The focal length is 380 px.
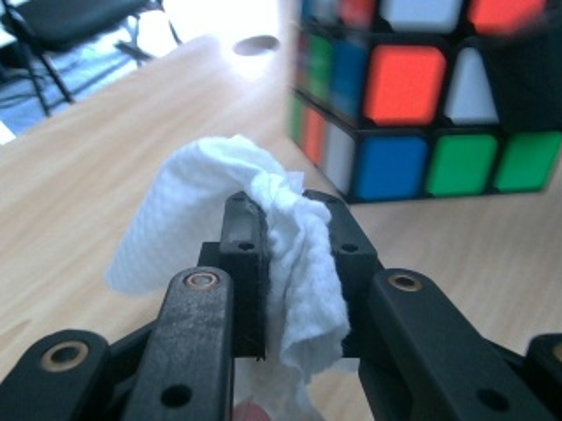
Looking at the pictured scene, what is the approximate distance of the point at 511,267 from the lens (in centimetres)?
21.5

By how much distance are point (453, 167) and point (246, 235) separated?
0.169 feet

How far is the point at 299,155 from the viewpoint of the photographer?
0.938 feet

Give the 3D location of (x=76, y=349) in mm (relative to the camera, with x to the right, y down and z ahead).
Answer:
(-32, 22, 56)

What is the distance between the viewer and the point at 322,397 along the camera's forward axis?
0.577ft

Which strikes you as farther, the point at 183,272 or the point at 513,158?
the point at 513,158

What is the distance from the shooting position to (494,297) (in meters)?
0.20

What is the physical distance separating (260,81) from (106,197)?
0.18 metres

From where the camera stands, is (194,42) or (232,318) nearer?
(232,318)

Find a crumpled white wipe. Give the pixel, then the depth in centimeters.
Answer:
(306, 267), 7.9 centimeters

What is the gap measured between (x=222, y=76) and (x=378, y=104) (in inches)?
12.59

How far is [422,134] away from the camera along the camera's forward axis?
8.8 cm

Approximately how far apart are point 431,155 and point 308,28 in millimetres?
47

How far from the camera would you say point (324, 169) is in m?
0.10

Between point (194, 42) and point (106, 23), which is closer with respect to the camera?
point (194, 42)

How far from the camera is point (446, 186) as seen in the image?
0.315ft

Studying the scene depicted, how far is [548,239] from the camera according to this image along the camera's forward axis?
0.737 feet

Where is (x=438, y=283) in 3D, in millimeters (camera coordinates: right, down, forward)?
(83, 39, 211)
